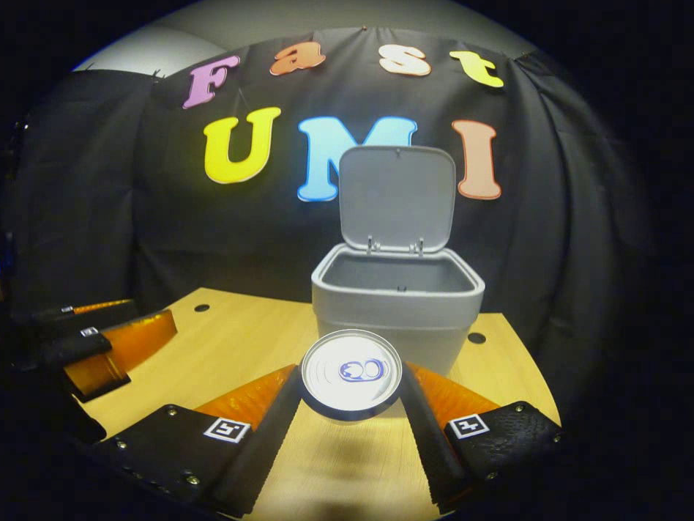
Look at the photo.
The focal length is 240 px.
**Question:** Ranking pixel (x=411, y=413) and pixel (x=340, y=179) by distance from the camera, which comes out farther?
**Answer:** It would be pixel (x=340, y=179).

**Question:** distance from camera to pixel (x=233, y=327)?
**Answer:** 52.3 cm, roughly.

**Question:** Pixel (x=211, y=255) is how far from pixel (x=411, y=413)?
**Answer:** Around 80.7 cm, point to point.

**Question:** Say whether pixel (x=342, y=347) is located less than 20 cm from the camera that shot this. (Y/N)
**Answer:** Y.

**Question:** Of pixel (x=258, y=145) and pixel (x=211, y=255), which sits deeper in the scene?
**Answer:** I'd go with pixel (x=211, y=255).

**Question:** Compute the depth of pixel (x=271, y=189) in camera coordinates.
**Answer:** Its depth is about 63.7 cm.

